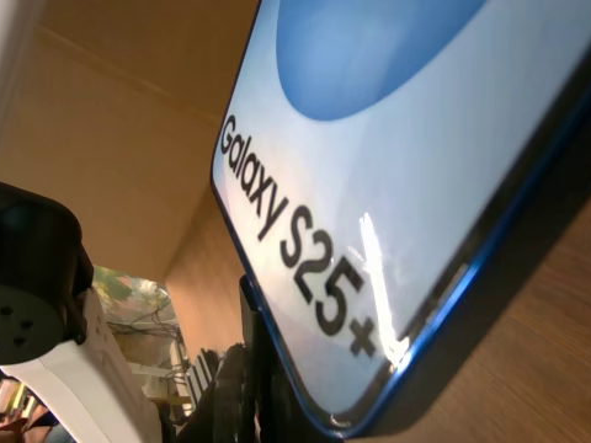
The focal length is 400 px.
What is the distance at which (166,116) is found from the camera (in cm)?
80.2

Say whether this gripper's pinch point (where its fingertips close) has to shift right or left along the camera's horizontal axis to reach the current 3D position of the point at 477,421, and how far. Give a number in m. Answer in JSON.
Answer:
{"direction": "right", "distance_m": 0.137}

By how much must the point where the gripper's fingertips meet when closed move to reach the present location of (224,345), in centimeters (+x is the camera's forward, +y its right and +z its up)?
(50.6, -10.1, -15.3)

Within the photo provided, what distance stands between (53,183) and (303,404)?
0.856 metres

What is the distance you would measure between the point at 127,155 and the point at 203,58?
0.824 feet

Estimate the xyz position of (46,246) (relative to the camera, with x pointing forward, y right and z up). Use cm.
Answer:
(22.5, -14.8, -1.5)

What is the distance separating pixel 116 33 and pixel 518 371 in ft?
2.564

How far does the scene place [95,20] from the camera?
2.242 ft

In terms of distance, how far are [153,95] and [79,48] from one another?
15.0 centimetres

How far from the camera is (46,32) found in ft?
2.165

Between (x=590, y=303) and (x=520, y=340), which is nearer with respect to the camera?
(x=590, y=303)

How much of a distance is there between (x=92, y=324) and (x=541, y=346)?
0.307 m

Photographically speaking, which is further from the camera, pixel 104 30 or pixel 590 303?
pixel 104 30

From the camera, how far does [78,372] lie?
25.6cm

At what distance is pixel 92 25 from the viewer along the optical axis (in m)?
0.685

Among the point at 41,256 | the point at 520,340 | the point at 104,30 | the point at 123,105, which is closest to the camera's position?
the point at 41,256

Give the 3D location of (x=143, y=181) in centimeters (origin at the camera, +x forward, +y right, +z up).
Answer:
(83.1, -32.5, 8.5)

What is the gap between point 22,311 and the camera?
7.76 inches

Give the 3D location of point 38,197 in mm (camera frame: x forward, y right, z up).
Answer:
(250, -169, 16)

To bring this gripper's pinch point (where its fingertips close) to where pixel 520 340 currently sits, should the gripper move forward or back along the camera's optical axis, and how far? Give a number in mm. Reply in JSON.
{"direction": "forward", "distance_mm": 197}

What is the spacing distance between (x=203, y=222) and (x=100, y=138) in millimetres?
264

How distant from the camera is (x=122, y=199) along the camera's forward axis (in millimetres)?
827

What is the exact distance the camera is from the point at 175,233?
0.902 metres

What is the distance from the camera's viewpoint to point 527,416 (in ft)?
0.897

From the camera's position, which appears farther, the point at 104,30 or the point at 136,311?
the point at 136,311

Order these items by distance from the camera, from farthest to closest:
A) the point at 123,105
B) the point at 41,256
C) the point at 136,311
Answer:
the point at 136,311 → the point at 123,105 → the point at 41,256

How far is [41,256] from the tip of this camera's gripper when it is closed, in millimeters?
185
